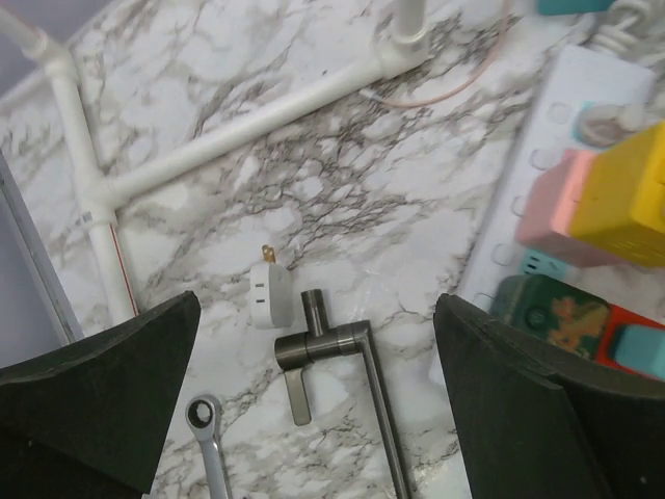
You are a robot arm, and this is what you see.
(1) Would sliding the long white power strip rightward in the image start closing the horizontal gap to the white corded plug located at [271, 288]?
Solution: No
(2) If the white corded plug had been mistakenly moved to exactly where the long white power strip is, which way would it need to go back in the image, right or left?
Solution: Left
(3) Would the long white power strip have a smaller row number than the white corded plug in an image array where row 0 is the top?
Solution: Yes
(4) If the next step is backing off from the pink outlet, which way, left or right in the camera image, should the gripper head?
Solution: Left
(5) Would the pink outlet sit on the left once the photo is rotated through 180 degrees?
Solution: Yes
